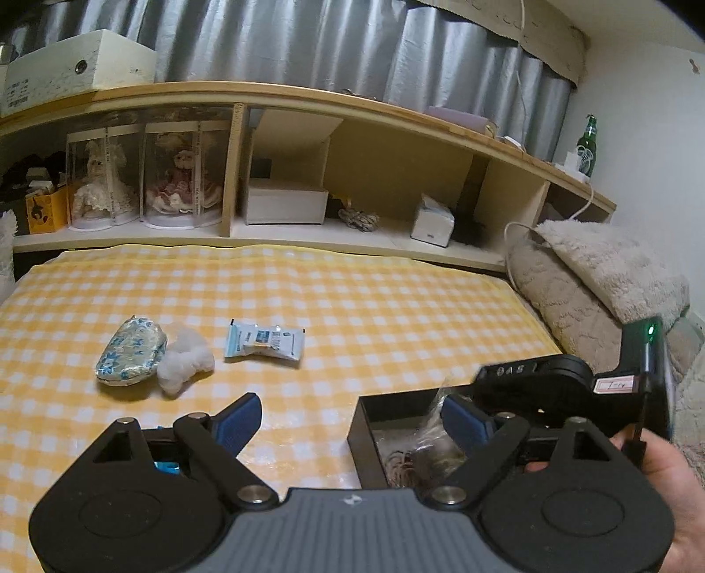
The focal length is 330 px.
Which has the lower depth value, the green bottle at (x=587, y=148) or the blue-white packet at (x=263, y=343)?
blue-white packet
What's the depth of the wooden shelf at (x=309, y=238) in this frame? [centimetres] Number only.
63.1
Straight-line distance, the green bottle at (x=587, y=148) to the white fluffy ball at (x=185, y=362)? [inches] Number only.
46.8
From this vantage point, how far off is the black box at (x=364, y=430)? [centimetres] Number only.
28.2
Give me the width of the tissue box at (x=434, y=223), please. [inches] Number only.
3.7
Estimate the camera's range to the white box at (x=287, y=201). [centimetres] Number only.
63.9
